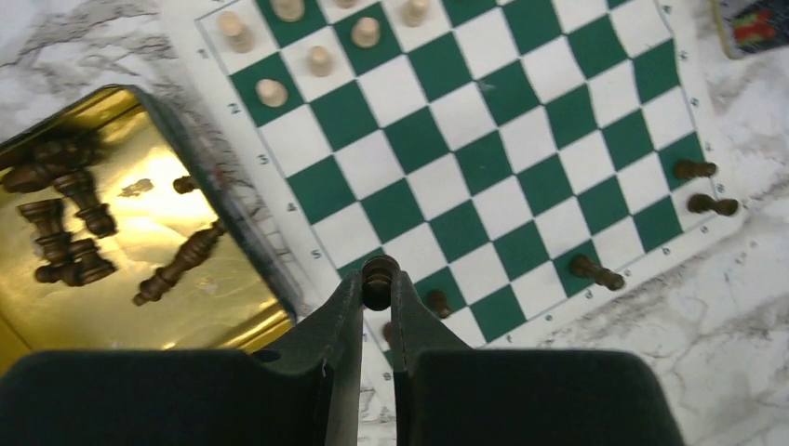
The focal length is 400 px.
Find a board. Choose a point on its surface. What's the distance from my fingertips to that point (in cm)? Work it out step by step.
Where the fingertips would meet: at (378, 278), depth ≈ 14.9 cm
Board: at (474, 155), depth ≈ 29.0 cm
Ahead = object depth − fingertip depth = 29.0 − 14.9 = 14.1 cm
Right of the fingertips ≈ 6.2 cm
Down from the fingertips ≈ -7.1 cm
Straight-line distance = √(ahead² + right² + down²) = √(14.1² + 6.2² + (-7.1)²) = 17.0 cm
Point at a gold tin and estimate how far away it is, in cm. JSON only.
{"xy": [225, 308], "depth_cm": 28.1}
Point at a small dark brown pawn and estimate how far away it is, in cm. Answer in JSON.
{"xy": [688, 169], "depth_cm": 30.6}
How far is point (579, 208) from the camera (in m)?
0.309
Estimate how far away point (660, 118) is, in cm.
30.6
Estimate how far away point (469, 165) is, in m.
0.291
